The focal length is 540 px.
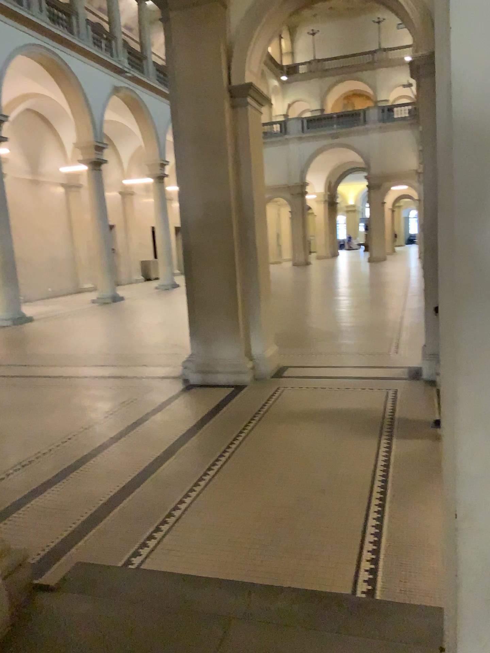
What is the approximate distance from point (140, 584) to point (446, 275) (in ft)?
6.69

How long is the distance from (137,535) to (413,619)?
146 cm

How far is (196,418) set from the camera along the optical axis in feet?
16.0

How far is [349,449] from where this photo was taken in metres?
3.86

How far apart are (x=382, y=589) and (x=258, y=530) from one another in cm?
76

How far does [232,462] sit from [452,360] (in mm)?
2831

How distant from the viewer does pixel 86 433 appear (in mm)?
4652

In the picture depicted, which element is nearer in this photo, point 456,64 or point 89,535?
point 456,64

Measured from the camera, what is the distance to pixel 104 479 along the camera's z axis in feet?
12.0

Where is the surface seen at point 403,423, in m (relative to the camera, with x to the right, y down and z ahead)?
(1.27, 0.83, 4.31)

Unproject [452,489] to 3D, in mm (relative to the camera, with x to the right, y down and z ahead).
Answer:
(463, 380, 1210)

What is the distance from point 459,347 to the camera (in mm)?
1077

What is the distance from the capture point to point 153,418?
4.96m

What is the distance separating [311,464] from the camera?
12.0 ft

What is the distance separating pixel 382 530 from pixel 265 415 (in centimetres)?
207

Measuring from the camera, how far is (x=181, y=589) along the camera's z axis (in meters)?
2.44

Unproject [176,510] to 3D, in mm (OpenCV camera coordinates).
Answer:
(-395, 1111, 3158)

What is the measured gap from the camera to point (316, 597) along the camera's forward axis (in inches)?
91.6

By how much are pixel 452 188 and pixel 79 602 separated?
7.64 feet
